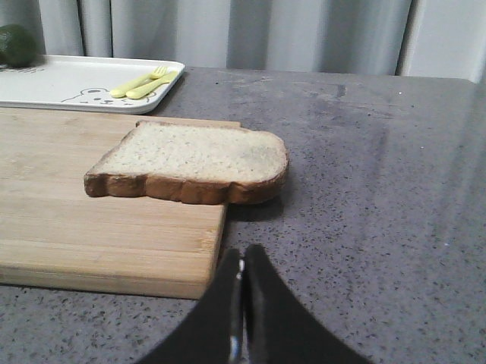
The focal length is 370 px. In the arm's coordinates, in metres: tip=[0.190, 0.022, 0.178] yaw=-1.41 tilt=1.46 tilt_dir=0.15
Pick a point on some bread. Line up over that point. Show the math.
Bread: pixel (190, 161)
Where the gripper would land: below the image
Offset right in the image ≈ -0.042 m
Offset up in the image ≈ 0.168 m
Image right, in the arm's axes = (cos(yaw), sin(yaw)) = (cos(-1.41), sin(-1.41)) = (0.160, -0.987)
Image up, in the arm's axes = (-sin(yaw), cos(yaw)) = (0.987, 0.160)
Move = offset right × image right + offset up × image up = -0.042 × (0.160, -0.987) + 0.168 × (0.987, 0.160) = (0.159, 0.068) m
Target = tip + move = (0.190, 0.022) + (0.159, 0.068) = (0.349, 0.090) m
Length of the move = √(0.159² + 0.068²) = 0.173 m
Lined up already (within 0.02 m)? 0.173 ≥ 0.02, so no
